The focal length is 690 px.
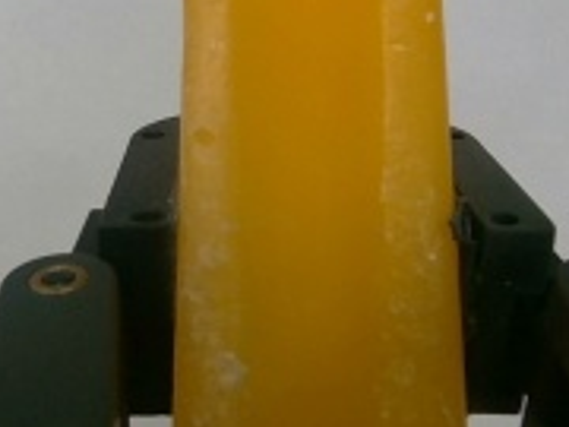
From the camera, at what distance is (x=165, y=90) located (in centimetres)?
22.5

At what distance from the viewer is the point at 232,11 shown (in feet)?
0.277

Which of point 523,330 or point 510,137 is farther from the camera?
point 510,137

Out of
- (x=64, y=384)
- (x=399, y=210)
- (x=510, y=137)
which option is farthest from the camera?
(x=510, y=137)

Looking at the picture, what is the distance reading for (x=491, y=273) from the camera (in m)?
0.081

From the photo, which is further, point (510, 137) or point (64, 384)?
point (510, 137)

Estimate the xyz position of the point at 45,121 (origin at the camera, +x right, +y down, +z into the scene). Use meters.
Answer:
(-0.078, -0.030, 0.219)

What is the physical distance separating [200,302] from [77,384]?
0.019 m

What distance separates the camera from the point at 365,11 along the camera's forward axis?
0.284 feet

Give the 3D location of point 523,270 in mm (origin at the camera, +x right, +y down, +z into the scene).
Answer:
(27, 7, 81)

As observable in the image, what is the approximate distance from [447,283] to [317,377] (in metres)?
0.019

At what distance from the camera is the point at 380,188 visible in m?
0.082

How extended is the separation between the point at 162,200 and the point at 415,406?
1.54 inches

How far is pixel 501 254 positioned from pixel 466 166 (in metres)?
0.019

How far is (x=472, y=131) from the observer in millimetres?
231

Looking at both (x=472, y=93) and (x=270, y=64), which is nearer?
(x=270, y=64)

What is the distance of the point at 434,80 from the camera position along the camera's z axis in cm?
8.6

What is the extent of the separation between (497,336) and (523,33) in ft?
0.606

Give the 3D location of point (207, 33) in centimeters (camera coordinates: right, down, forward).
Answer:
(-1.0, -2.2, 8.4)

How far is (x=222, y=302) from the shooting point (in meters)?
0.078

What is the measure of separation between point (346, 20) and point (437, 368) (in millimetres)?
43

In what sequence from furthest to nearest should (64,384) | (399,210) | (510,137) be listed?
(510,137), (399,210), (64,384)

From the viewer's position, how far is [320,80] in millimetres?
84
